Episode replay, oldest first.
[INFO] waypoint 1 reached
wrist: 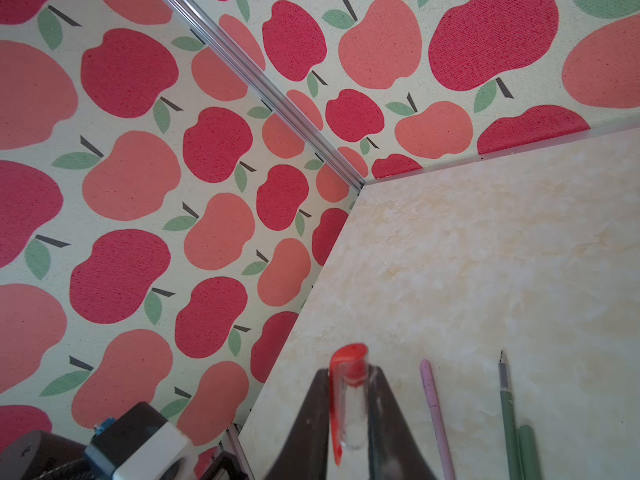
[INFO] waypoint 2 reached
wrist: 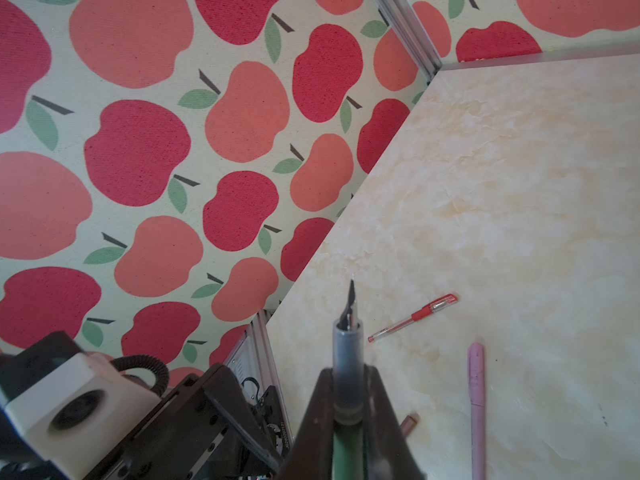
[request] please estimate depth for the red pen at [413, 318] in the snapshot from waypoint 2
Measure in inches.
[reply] 15
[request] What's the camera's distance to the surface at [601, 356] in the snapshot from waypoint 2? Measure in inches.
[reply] 9
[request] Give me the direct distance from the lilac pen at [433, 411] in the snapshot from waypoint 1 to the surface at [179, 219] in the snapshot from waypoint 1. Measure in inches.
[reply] 24
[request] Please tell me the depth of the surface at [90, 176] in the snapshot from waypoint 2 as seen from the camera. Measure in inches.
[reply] 20
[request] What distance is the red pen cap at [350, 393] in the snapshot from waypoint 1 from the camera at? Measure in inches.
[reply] 4
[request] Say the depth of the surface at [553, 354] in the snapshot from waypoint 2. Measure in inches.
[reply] 10
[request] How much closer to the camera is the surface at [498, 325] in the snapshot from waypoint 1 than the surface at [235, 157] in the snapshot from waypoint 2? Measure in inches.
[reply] 9
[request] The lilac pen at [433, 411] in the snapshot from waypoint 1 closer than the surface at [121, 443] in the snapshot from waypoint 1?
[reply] no
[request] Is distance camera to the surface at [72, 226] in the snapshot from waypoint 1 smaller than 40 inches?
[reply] yes
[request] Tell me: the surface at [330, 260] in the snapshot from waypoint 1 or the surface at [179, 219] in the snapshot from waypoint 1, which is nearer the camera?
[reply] surface at [179, 219] in the snapshot from waypoint 1
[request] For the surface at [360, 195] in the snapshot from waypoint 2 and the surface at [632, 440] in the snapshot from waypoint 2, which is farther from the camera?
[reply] surface at [360, 195] in the snapshot from waypoint 2
